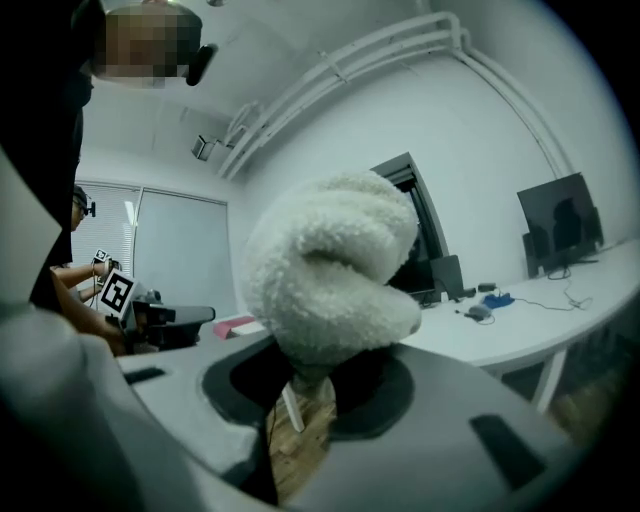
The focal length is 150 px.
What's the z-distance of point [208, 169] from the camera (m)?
About 1.81 m.
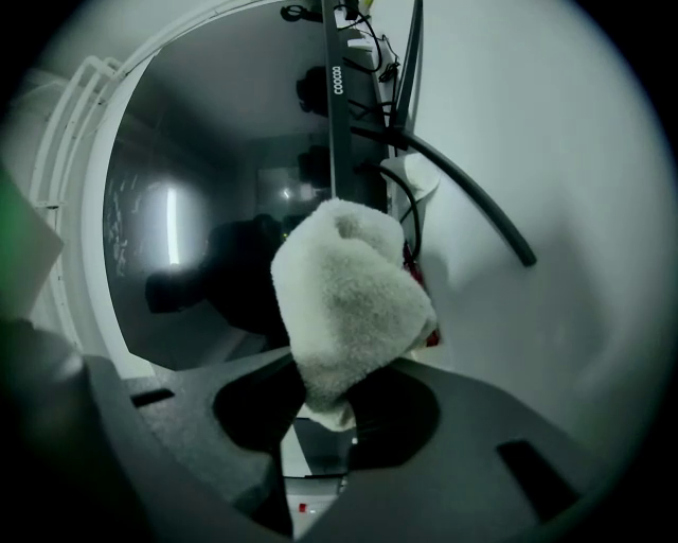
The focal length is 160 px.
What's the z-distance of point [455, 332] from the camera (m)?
About 0.13 m.
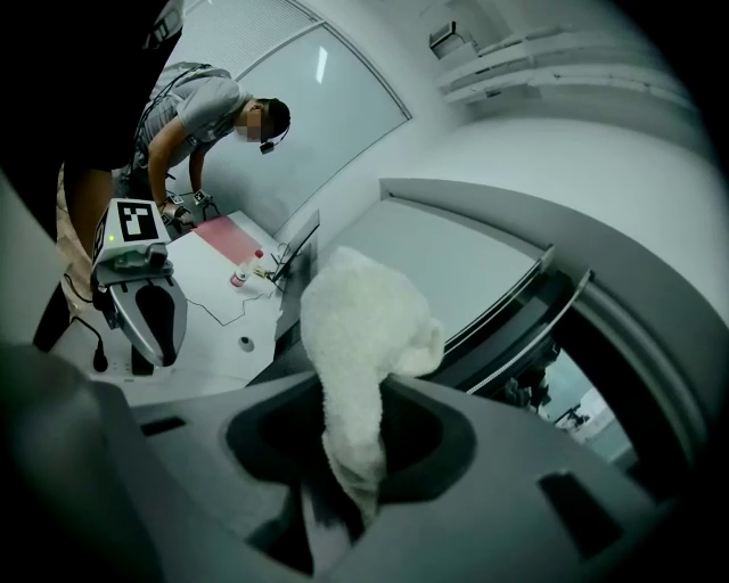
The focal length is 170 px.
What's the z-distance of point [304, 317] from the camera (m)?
About 0.10 m.
